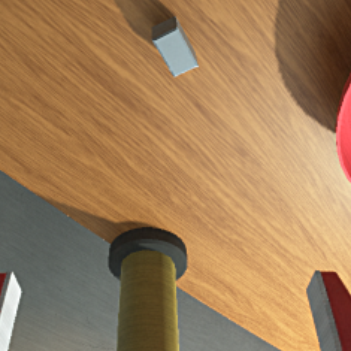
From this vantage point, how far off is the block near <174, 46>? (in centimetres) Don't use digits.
Twenty-seven centimetres
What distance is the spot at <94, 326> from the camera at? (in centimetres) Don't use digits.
Fifty-six centimetres
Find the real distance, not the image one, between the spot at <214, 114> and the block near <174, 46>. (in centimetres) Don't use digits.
Nine centimetres
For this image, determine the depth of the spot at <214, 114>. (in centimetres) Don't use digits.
Thirty-four centimetres
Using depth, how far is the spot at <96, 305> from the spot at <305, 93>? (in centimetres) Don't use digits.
Forty-four centimetres
